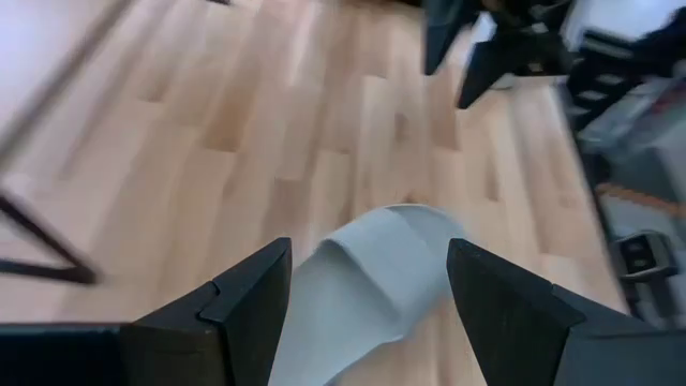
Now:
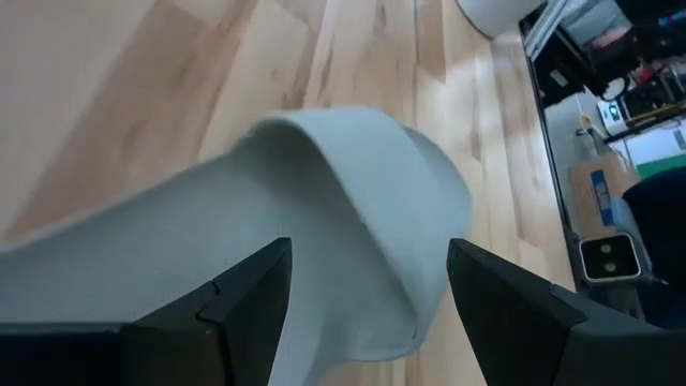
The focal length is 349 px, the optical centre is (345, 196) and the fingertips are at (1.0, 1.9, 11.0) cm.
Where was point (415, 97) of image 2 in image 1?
[432, 171]
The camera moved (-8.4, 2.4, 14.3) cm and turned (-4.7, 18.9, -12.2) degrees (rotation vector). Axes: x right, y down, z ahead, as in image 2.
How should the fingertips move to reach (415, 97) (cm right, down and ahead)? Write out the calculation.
Same point in image 1: (432, 171)
Lens distortion: small
Corrected for the turn = (432, 171) rotated by (4.7, -18.9, 12.2) degrees = (322, 150)
Shift in x = 322 - 415 = -93 px
Pixels from centre = 322 - 345 = -23 px
Depth = (focal length × move right - pixels from centre × move ahead) / shift = (349 × (-8.4) - (-23) × 14.3) / (-93) = (-2931.6 - (-328.9)) / (-93) = -2602.7 / (-93) = 28.0 cm
Right of the camera = (x - centre x) × depth / focal length = (415 - 345) × 28.0 / 349 = 5.6 cm
Down from the camera = (y - centre y) × depth / focal length = (97 - 196) × 28.0 / 349 = -7.9 cm
From the fingertips = (right, down, depth) - fingertips = (5.6, -7.9, 28.0) - (1.0, 1.9, 11.0) = (4.6, -9.8, 17.0) cm
Between the fingers? no
